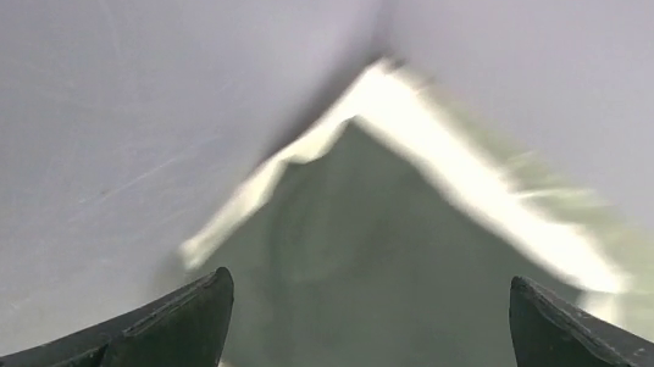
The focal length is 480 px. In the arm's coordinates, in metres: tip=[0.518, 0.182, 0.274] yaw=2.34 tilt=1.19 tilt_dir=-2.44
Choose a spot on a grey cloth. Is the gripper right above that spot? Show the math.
Grey cloth: at (370, 329)
Going straight down, the gripper lands at: (332, 334)
Error right in the picture ≈ 0.025 m
Error up in the picture ≈ 0.004 m
Picture right, in the arm's axes = (cos(yaw), sin(yaw)) = (cos(2.34), sin(2.34)) = (-0.696, 0.718)
Picture up, in the arm's axes = (-sin(yaw), cos(yaw)) = (-0.718, -0.696)
Move = error right · picture right + error up · picture up = 0.025 · (-0.696, 0.718) + 0.004 · (-0.718, -0.696) = (-0.020, 0.015) m
Goal = tip + move = (0.518, 0.182) + (-0.020, 0.015) = (0.498, 0.197) m
Distance to move = √((-0.020)² + 0.015²) = 0.025 m
Lined up (within 0.02 m)? 0.025 ≥ 0.02, so no
